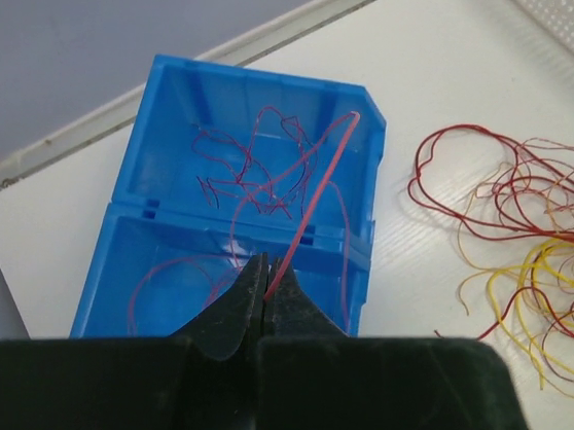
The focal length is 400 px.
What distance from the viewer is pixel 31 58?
397mm

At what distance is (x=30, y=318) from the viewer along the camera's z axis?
1.381 ft

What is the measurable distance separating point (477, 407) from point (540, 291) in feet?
1.602

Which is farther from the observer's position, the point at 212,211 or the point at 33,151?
the point at 33,151

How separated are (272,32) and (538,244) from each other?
0.421 meters

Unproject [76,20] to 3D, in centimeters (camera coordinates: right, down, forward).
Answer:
(-20.4, -18.9, 38.9)

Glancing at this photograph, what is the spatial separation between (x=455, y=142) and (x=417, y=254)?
0.150m

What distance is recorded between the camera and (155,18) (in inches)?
17.24

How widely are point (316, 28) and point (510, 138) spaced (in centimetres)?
28.5

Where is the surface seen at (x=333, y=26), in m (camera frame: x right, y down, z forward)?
(0.062, -0.250, 0.534)

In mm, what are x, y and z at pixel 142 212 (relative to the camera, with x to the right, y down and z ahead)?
(-122, -2, 340)

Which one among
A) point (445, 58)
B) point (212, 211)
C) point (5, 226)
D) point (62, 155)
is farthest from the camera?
point (445, 58)

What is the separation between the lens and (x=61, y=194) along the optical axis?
1.511 ft

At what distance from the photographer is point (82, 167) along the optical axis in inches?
18.55

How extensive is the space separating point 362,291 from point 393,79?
28.5 centimetres

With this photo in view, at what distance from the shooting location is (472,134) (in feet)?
1.611

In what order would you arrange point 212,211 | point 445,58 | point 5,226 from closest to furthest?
point 212,211
point 5,226
point 445,58

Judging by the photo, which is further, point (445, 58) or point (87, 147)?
point (445, 58)

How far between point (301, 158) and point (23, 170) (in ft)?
1.115

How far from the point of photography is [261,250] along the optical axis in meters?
0.371

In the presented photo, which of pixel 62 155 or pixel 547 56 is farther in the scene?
pixel 547 56

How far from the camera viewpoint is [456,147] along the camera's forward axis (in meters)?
0.486

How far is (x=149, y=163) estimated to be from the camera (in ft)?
1.257
